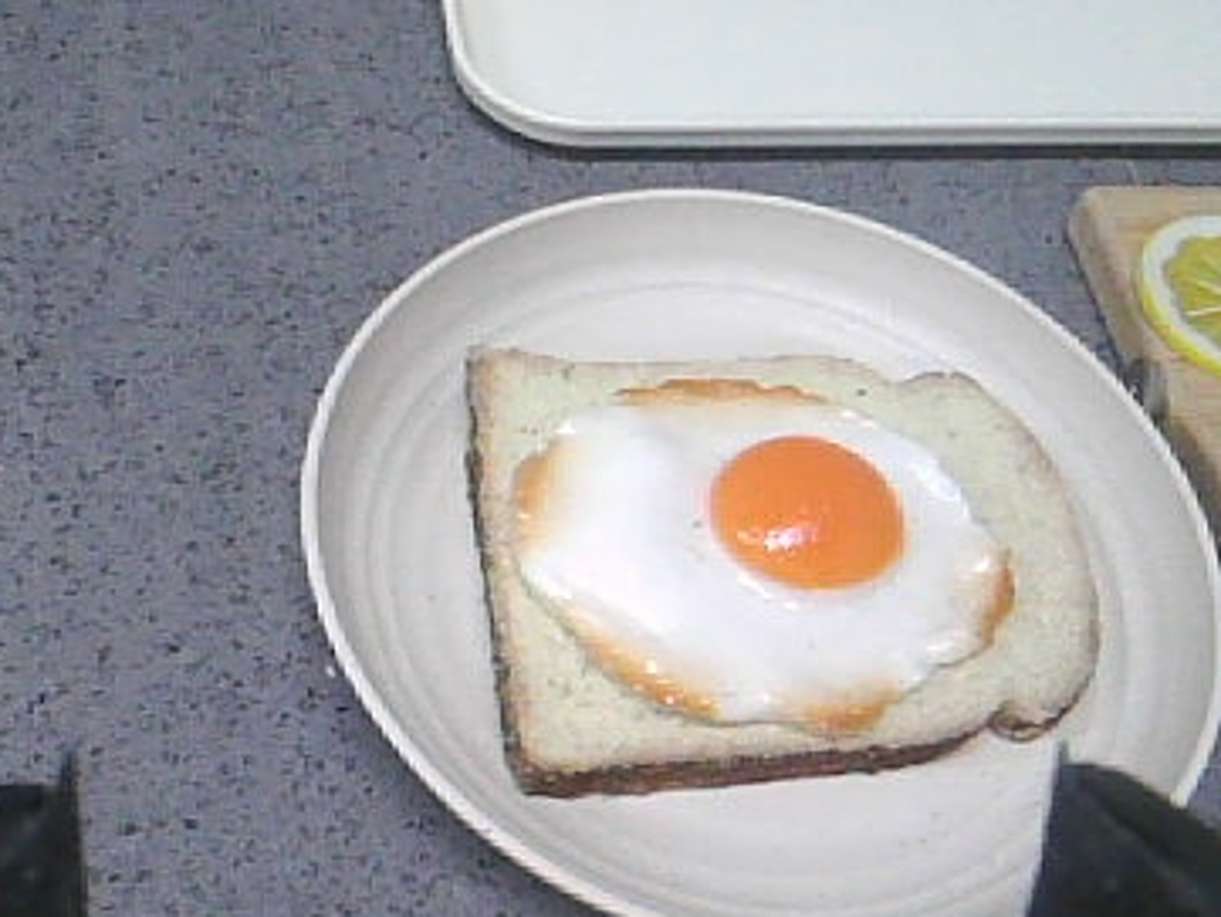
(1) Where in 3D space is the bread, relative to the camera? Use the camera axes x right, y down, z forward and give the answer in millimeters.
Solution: (6, 47, 323)
